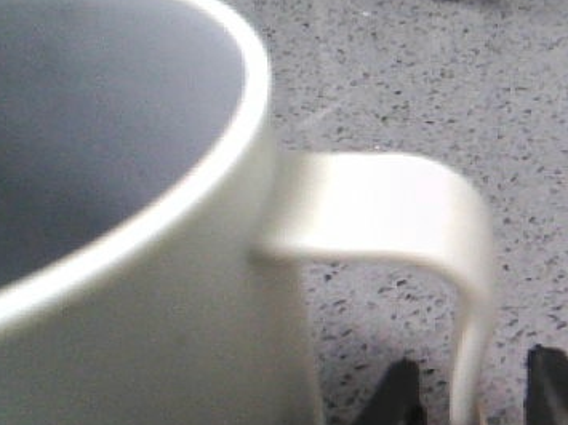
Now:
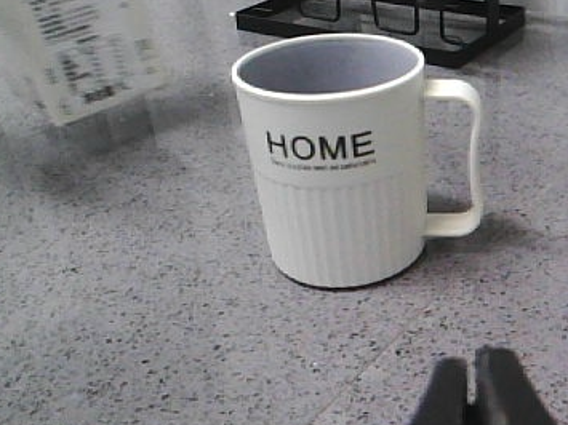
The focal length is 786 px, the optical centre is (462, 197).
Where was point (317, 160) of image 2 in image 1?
out of view
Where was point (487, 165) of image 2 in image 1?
[494, 238]
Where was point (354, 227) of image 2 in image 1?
out of view
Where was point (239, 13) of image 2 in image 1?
out of view
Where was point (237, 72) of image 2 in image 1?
out of view
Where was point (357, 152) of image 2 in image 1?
out of view
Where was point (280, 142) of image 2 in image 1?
out of view
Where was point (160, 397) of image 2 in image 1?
out of view
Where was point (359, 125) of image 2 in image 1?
out of view
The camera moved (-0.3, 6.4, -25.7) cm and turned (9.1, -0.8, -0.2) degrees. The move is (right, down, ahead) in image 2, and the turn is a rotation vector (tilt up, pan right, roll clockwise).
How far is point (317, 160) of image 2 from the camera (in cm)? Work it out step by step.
Same point in image 1: out of view, so can't triangulate
Depth by eye ~ 32.1 cm
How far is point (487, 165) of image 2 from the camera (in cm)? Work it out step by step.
Same point in image 1: (494, 238)
Lens distortion: small
Without the rotation = (494, 238) rotated by (-9.1, 0.8, 0.2) degrees = (505, 366)
Parallax in y = 366 - 165 = 201 px
Pixels from centre = 366 - 197 = 169 px
Depth = (focal length * move down - pixels from centre * move ahead) / parallax = (786 * 6.4 - 169 * (-25.7)) / 201 = (5030.4 - (-4343.3)) / 201 = 9373.7 / 201 = 46.6 cm
